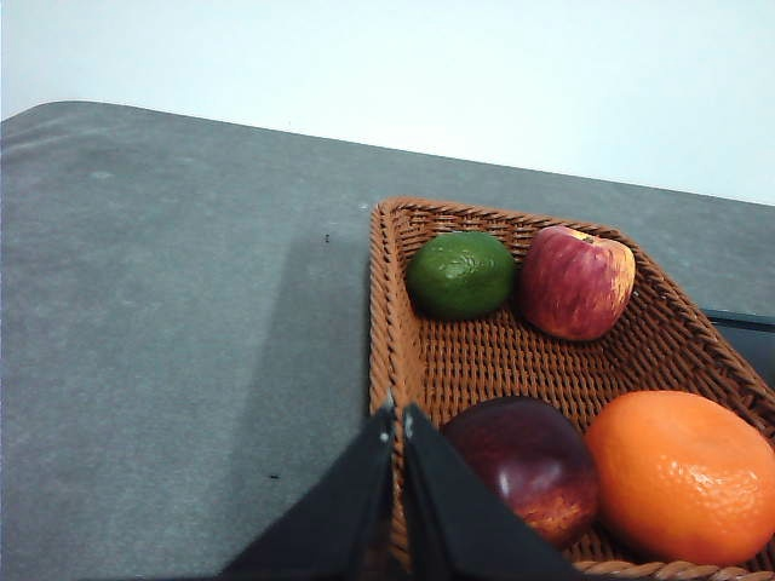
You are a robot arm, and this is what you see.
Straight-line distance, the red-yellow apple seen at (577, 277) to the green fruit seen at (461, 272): 7.0 cm.
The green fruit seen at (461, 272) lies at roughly 33.9 cm from the camera.
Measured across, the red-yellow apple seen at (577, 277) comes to 6.8 cm.
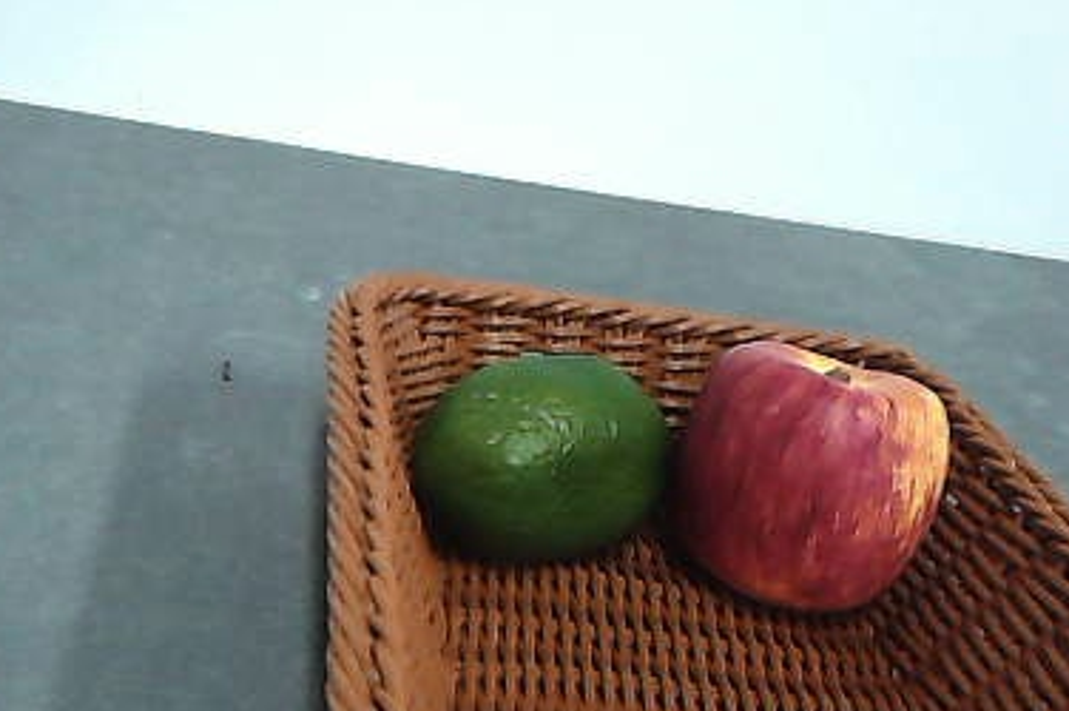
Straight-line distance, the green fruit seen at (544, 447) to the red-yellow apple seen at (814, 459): 7.0 cm.
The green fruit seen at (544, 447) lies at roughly 33.9 cm from the camera.
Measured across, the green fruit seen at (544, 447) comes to 7.2 cm.
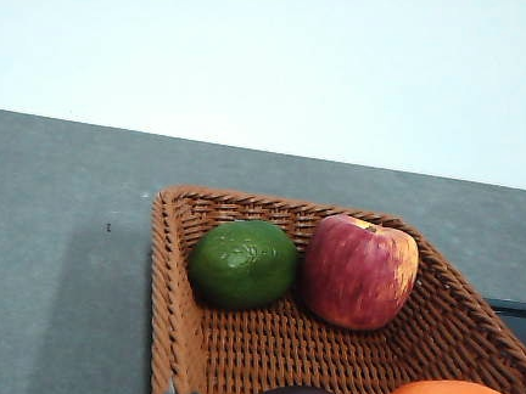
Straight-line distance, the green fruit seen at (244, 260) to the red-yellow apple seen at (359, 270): 7.0 cm.
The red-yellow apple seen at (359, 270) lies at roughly 33.7 cm from the camera.
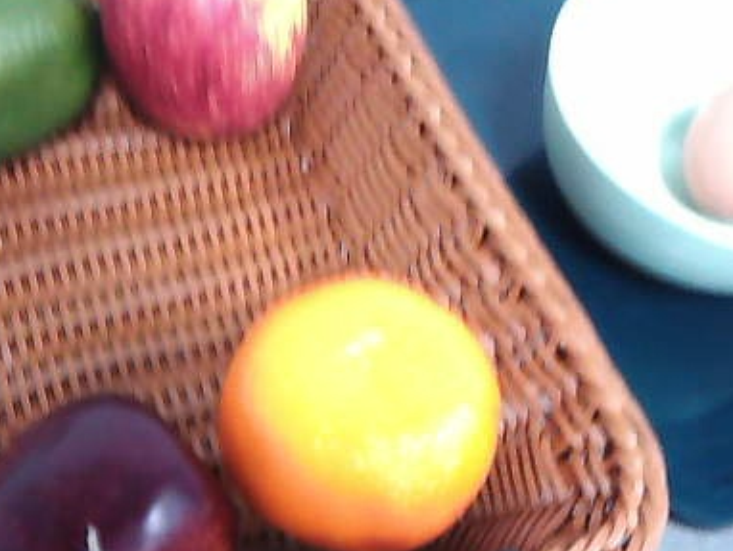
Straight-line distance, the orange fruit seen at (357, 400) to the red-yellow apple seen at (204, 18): 13.7 cm.
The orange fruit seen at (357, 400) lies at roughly 21.9 cm from the camera.
